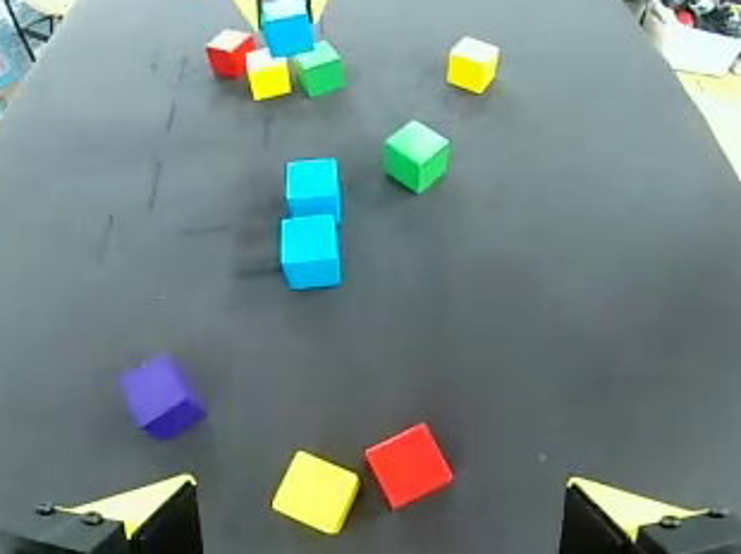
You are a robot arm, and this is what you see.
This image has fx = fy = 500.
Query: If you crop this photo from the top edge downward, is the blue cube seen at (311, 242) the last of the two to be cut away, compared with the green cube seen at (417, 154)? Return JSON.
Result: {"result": "yes"}
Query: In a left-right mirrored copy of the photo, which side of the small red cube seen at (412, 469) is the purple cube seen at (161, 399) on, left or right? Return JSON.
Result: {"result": "right"}
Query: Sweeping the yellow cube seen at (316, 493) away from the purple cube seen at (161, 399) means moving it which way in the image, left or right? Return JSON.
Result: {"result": "right"}
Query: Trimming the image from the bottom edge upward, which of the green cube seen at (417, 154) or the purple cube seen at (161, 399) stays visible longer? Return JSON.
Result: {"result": "the green cube"}
